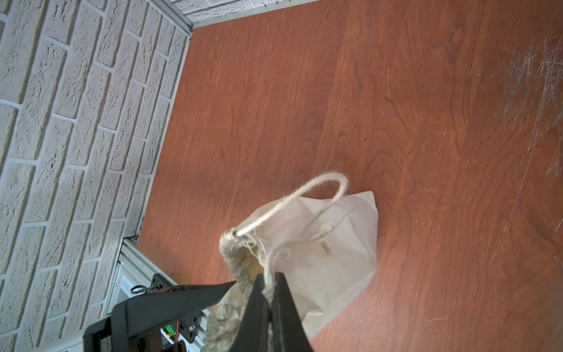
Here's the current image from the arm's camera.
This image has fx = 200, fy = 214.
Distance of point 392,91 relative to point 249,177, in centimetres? 32.4
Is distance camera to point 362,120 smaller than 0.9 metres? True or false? True
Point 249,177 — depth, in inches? 18.3
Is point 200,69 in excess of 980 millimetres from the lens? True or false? False
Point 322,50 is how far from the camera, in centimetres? 42.5
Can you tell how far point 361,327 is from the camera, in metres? 0.315
